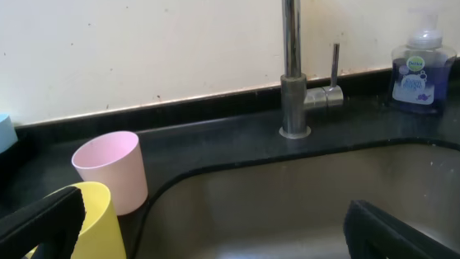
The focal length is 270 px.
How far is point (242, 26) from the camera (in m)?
0.46
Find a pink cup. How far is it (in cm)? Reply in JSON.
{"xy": [119, 167], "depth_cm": 30.2}
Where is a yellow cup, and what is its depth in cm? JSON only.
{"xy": [100, 242], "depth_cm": 21.2}
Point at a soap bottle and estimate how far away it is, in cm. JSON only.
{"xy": [423, 58], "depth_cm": 39.5}
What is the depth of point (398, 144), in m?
0.38
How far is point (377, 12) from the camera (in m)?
0.45
